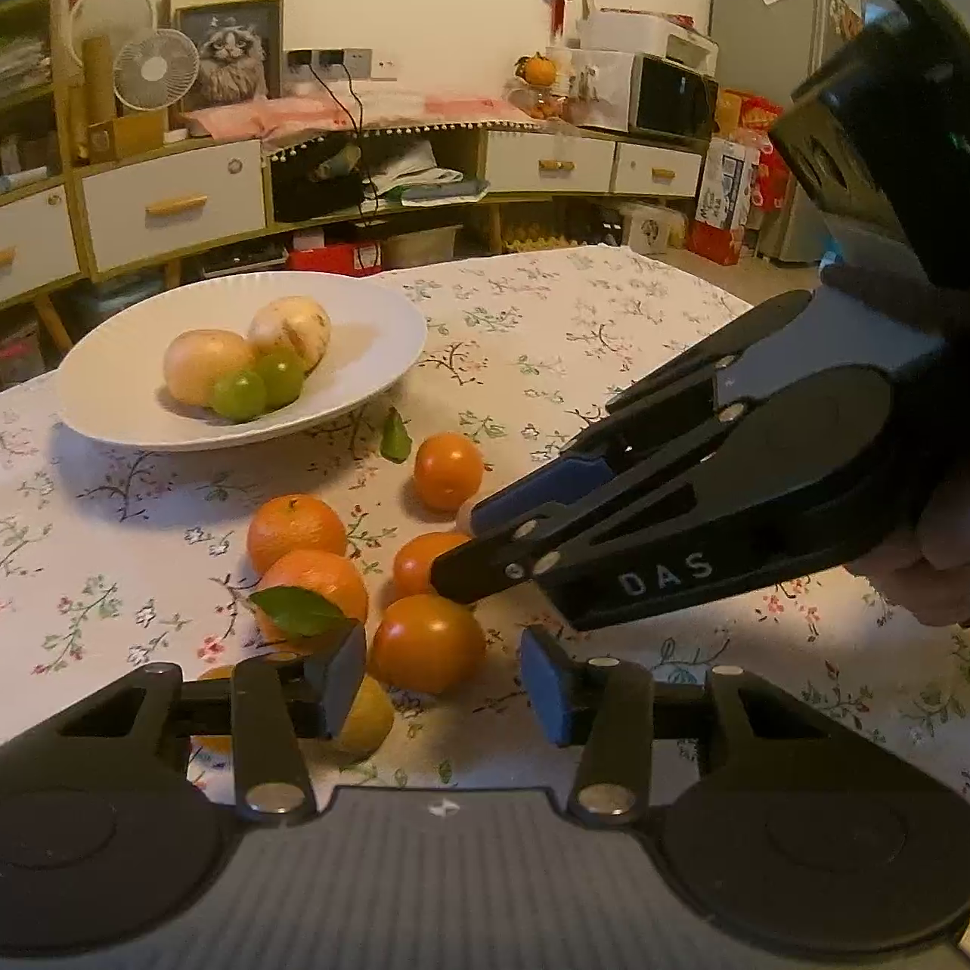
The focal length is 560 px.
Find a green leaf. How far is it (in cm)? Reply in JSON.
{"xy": [298, 609], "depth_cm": 16.5}
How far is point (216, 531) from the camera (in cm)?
23.3
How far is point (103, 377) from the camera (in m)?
0.27
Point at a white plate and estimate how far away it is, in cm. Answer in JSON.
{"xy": [113, 395], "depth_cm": 26.5}
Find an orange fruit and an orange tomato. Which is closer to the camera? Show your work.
Orange fruit: at (428, 647), depth ≈ 16.9 cm
Orange tomato: at (449, 466), depth ≈ 23.7 cm
Comparison: 16.9 < 23.7
Closer: orange fruit
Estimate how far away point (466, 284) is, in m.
0.45
